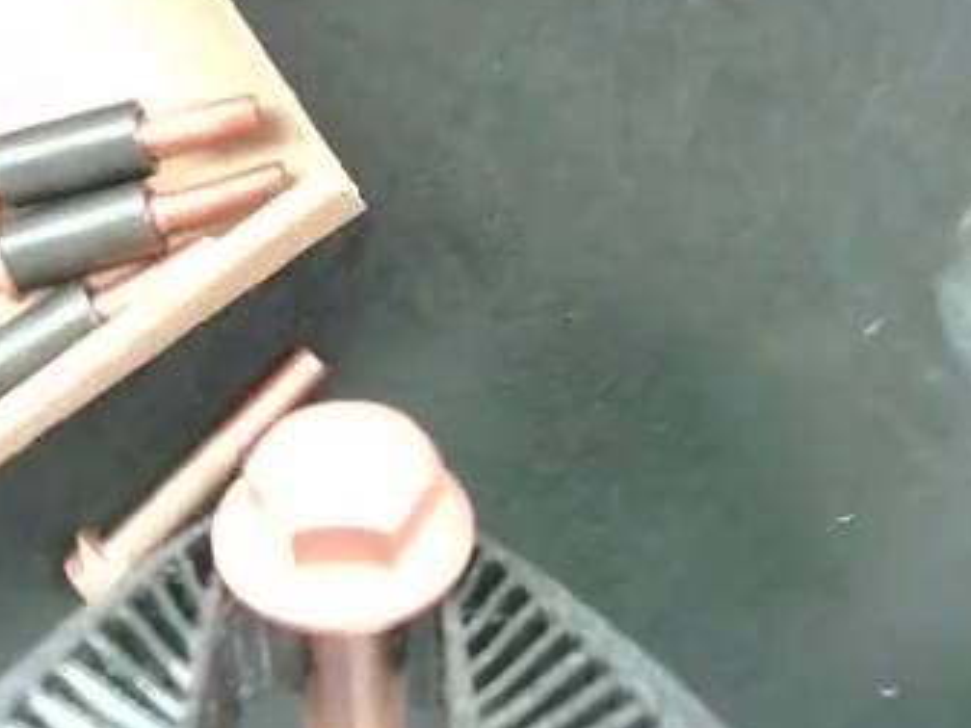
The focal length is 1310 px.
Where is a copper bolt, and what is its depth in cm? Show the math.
Location: (301, 374)
Opposite edges: (70, 583), (320, 360)
Apparent span = √((320 − 70)² + (583 − 360)²) = 335 px
Physical span ≈ 7.8 cm
Distance = focal length × physical span / apparent span = 1310 × 7.8 / 335 = 30.5 cm
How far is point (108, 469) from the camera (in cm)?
31.0
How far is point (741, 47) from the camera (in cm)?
30.9
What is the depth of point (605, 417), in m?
0.305
